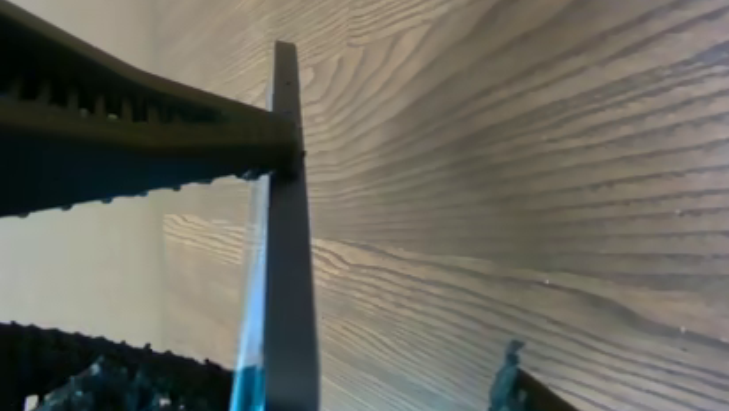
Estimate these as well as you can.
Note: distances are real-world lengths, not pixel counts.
distance point (103,378) and point (400,195)
Answer in a sentence. Answer: The direct distance between point (103,378) and point (400,195) works out to 0.253 meters.
distance point (117,34) and point (145,291)
Answer in a sentence. Answer: The direct distance between point (117,34) and point (145,291) works out to 0.368 meters.
distance point (75,11) and point (92,232)
Answer in a sentence. Answer: The direct distance between point (75,11) and point (92,232) works out to 0.308 meters.
closest to cam between point (117,34) and point (400,195)? Answer in a sentence. Answer: Comparing how far point (117,34) and point (400,195) are from the camera, the nearer is point (400,195).
Tell me the distance from the camera to point (145,291). Answer in a sentence. Answer: The photo places point (145,291) at a depth of 0.790 meters.
